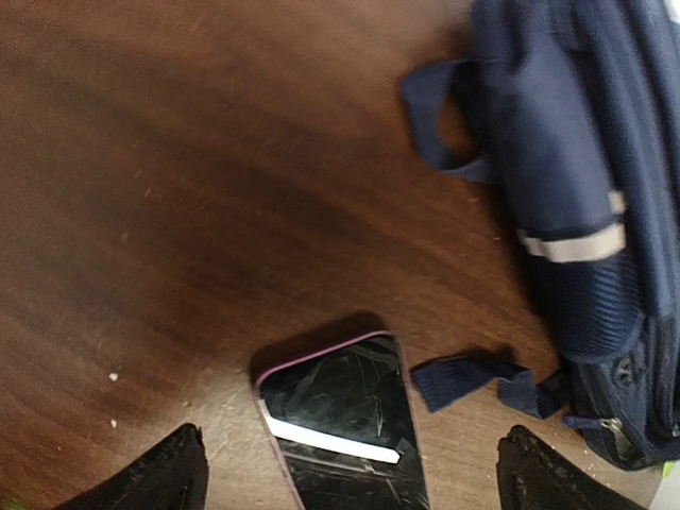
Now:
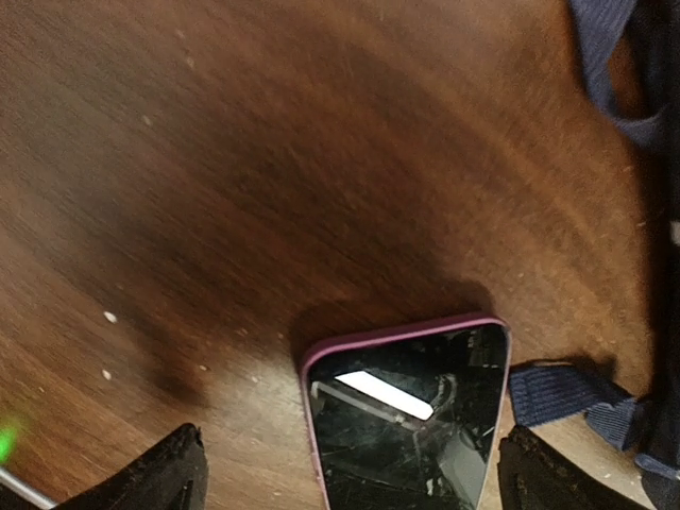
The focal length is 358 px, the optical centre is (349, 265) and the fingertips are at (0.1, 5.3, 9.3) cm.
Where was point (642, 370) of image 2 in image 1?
[541, 350]
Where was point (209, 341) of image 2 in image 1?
[187, 383]
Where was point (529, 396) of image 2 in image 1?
[433, 385]
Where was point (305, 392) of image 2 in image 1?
[261, 408]
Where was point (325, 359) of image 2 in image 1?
[268, 379]
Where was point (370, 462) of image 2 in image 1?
[322, 456]
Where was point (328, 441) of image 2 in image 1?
[287, 444]
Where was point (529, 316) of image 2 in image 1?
[414, 326]
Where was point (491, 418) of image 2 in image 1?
[406, 406]
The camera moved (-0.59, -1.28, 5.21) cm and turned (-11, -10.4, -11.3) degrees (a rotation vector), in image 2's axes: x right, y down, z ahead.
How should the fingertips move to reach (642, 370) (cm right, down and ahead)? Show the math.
Match in image 1: (541, 350)
Lens distortion: too large to triangulate
Depth by eye ≈ 15.6 cm
Right of the camera ≈ 17.3 cm
Down from the camera ≈ 6.2 cm
From the fingertips = (right, down, depth) - fingertips = (17.3, 6.2, 15.6) - (0.1, 5.3, 9.3) = (17.2, 0.9, 6.3) cm
Between the fingers? no
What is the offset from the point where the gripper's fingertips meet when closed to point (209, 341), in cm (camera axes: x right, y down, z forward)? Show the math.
Match in image 1: (187, 383)
Lens distortion: too large to triangulate
Depth by eye ≈ 10.2 cm
Right of the camera ≈ -4.3 cm
Down from the camera ≈ 2.3 cm
From the fingertips = (right, down, depth) - fingertips = (-4.3, 2.3, 10.2) - (0.1, 5.3, 9.3) = (-4.4, -3.0, 0.9) cm
Between the fingers? no
